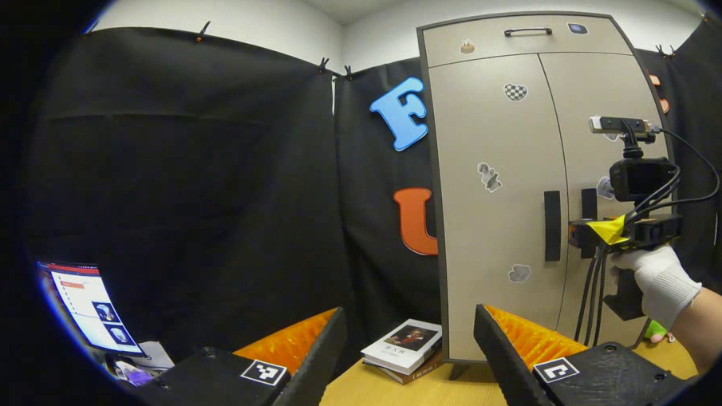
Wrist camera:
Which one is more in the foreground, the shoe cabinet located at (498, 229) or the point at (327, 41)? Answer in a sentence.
Out of the shoe cabinet located at (498, 229) and the point at (327, 41), closest to the camera is the shoe cabinet located at (498, 229).
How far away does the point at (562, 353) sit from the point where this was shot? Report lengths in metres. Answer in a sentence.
The camera is separated from the point at (562, 353) by 0.064 m.
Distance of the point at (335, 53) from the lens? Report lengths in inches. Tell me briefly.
The point at (335, 53) is at a depth of 64.6 in.
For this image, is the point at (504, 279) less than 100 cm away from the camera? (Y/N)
Y
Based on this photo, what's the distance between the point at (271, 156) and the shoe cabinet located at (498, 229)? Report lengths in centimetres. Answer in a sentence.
Going straight from the point at (271, 156) to the shoe cabinet located at (498, 229) covers 78.8 cm.
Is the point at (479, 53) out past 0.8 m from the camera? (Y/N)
N
